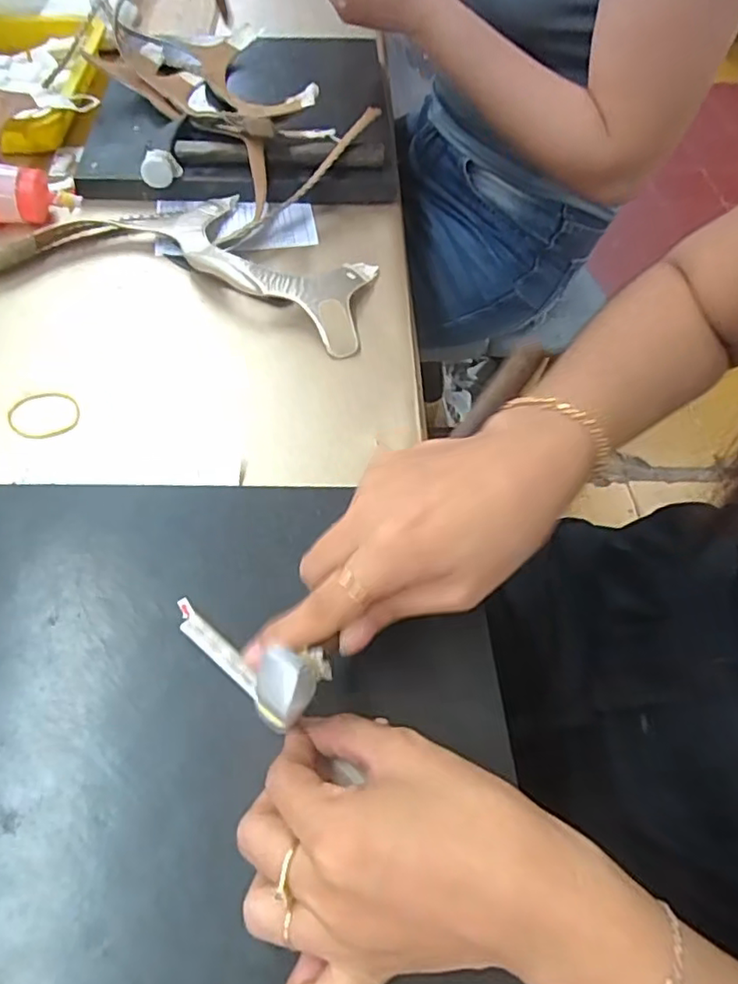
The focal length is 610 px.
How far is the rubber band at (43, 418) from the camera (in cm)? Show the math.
Edge pixels: (7, 424), (80, 408)
Actual size ≈ 5.2 cm
Size in the image = √((80 - 7)² + (424 - 408)²) = 75 px
Distance from the camera = focal length × actual size / size in the image = 610 × 5.2 / 75 = 42.3 cm
